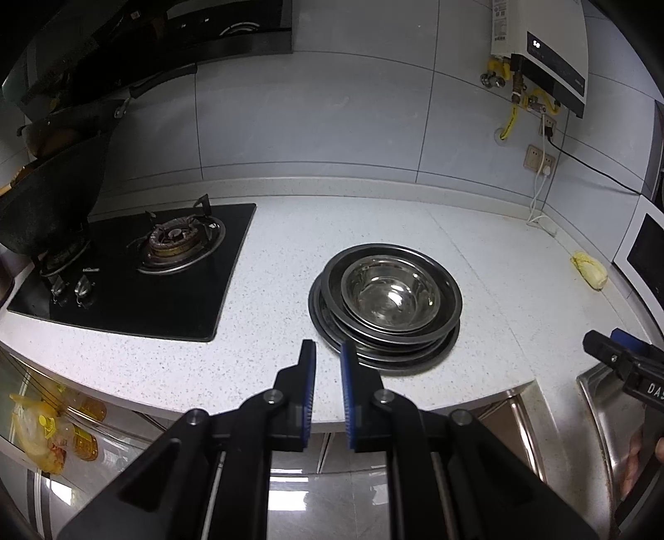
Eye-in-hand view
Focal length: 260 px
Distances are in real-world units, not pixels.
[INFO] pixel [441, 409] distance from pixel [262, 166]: 62.6 cm
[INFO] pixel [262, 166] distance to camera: 58.6 cm
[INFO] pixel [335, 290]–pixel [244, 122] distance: 48.7 cm
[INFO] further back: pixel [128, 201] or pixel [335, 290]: pixel [128, 201]
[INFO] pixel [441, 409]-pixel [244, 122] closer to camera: pixel [441, 409]
